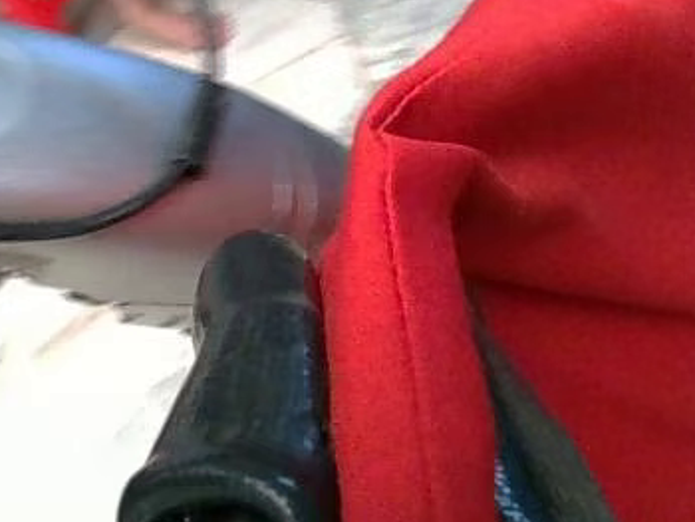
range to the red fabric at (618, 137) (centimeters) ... 10.1
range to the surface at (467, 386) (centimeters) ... 6.3
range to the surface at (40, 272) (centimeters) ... 24.2
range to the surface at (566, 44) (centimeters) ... 9.0
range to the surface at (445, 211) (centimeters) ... 7.2
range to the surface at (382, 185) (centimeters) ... 7.1
